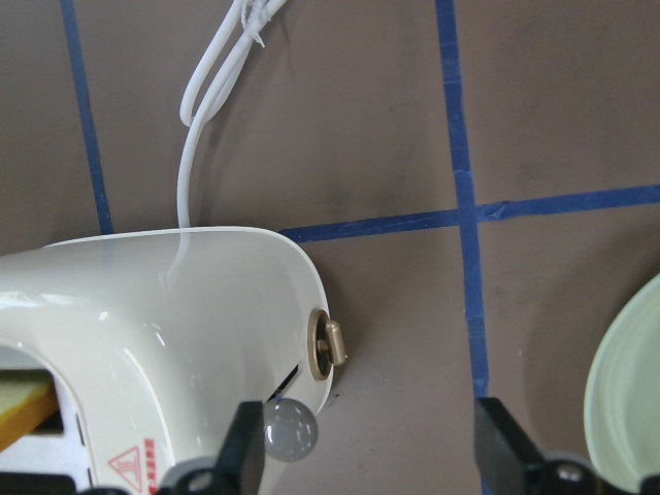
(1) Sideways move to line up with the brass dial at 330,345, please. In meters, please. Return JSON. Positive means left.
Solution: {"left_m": 0.013}
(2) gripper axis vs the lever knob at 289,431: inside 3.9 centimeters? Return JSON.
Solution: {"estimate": true}
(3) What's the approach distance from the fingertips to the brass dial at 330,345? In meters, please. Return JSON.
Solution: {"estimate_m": 0.112}
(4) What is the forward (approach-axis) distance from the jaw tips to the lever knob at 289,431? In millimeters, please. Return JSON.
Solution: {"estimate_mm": 12}
